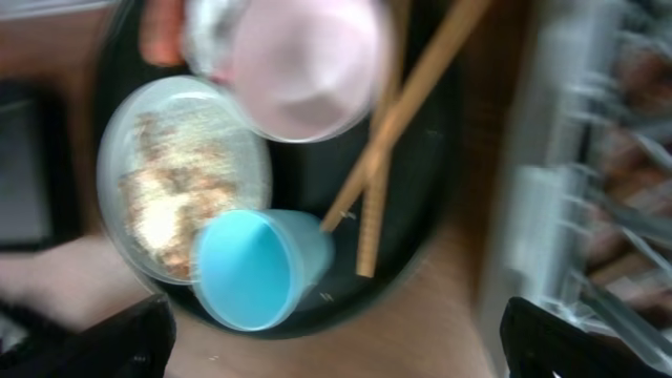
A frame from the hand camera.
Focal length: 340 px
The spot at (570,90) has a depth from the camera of 5.5 inches.
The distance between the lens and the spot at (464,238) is 9.9 inches.
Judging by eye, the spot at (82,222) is 15.2 inches from the camera.
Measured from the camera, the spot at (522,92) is 9.2 inches away.
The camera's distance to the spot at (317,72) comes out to 11.0 inches.
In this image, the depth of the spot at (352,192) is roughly 10.5 inches.
